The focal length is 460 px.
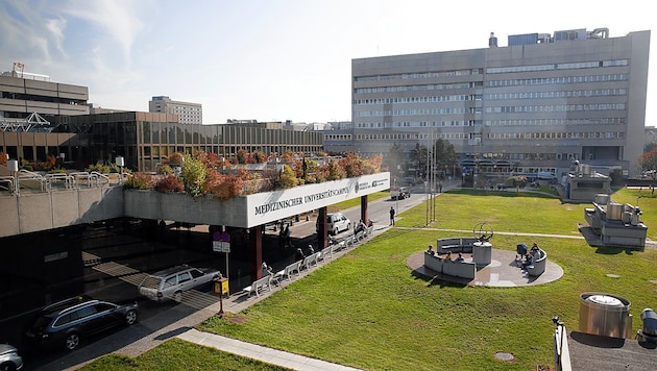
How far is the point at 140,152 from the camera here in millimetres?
35031

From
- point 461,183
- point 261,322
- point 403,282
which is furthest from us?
point 461,183

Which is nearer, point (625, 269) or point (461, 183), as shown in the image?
point (625, 269)

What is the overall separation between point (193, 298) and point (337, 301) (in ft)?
19.7

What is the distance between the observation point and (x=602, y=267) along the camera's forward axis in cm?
2347

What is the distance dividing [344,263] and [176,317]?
1018cm

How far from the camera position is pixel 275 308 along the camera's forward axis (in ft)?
58.4

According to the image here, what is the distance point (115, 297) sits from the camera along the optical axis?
1920 centimetres

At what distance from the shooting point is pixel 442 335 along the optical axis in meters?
15.3

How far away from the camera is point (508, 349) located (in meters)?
14.1

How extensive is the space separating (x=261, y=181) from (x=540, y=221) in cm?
2836

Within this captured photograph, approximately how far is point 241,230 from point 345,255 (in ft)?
30.0

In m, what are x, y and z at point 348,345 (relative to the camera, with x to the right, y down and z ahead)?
(0.65, 5.11, 14.53)

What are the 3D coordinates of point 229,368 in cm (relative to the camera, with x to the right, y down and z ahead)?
(-280, 519, 1291)

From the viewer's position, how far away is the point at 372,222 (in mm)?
37188

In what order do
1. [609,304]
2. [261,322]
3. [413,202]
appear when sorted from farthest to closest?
[413,202]
[261,322]
[609,304]

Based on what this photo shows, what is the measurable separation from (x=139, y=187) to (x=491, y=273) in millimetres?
17083

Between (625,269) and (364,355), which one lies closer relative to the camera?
(364,355)

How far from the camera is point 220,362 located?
13.3 metres

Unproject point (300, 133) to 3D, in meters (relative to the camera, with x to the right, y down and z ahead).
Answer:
(-3.61, -6.74, 59.38)

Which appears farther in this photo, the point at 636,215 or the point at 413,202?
the point at 413,202

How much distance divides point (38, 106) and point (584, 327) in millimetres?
88113

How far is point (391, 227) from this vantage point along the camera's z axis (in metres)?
36.1
